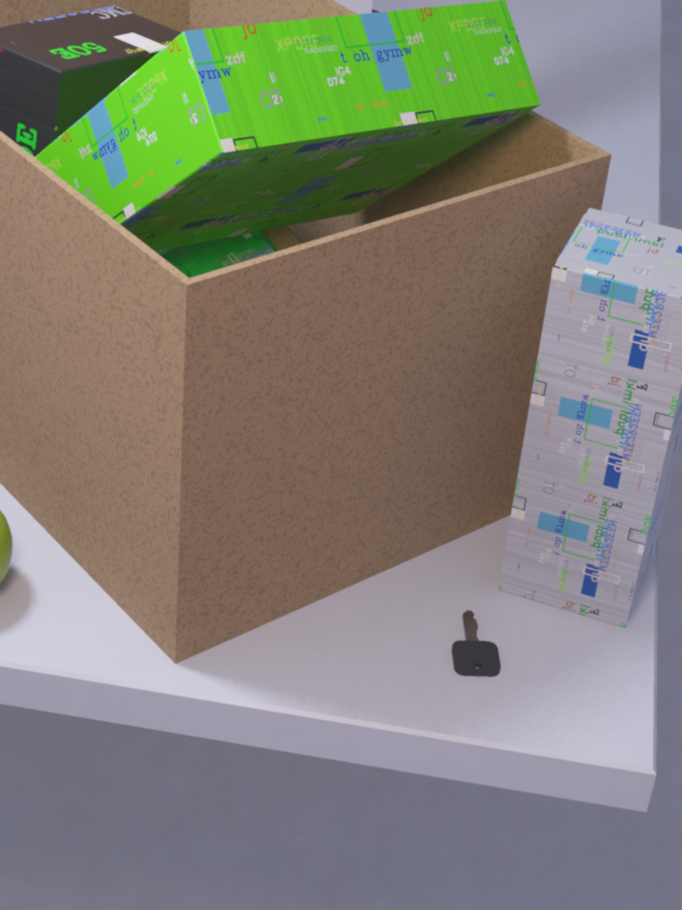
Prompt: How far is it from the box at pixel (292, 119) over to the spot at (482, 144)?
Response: 0.190 m

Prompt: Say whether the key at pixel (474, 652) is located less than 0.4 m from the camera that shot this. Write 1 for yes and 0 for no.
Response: 0

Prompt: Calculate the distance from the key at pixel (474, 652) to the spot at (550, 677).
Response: 0.040 m

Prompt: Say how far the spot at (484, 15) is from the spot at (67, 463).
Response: 0.313 m

